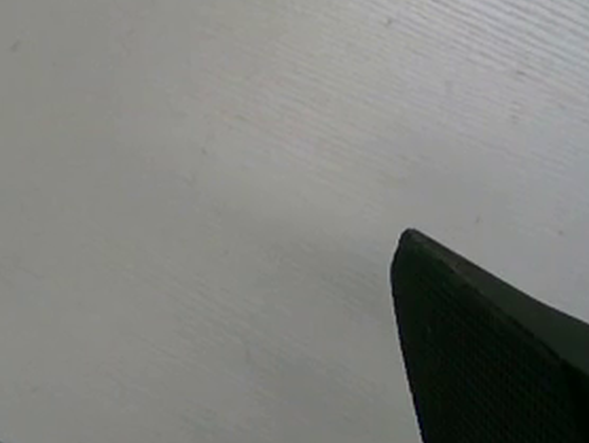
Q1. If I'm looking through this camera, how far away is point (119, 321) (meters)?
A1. 0.438 meters.

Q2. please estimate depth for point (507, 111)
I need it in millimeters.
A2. 403 millimeters.

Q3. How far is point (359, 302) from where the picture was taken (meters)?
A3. 0.418 meters.

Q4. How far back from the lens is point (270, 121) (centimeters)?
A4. 41.9 centimeters.

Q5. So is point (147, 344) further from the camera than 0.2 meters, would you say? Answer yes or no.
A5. Yes.

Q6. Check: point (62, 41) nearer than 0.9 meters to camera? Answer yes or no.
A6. Yes.

